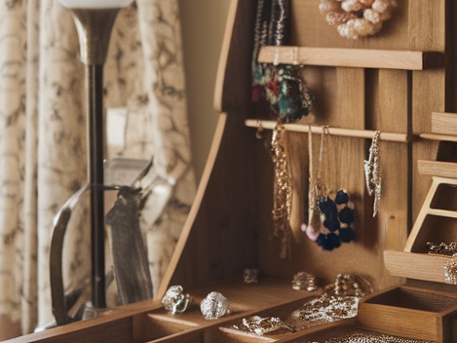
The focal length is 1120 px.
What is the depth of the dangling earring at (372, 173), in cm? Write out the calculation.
Edges: (373, 133), (376, 216)
Real size ≈ 10.2 cm
Size in the image = √((376 - 373)² + (216 - 133)²) = 83 px
Distance = focal length × real size / size in the image = 1120 × 10.2 / 83 = 137.6 cm
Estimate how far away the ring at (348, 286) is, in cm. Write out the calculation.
Edges: (324, 287), (372, 288)
Real size ≈ 6.0 cm
Size in the image = √((372 - 324)² + (288 - 287)²) = 48 px
Distance = focal length × real size / size in the image = 1120 × 6.0 / 48 = 140.0 cm
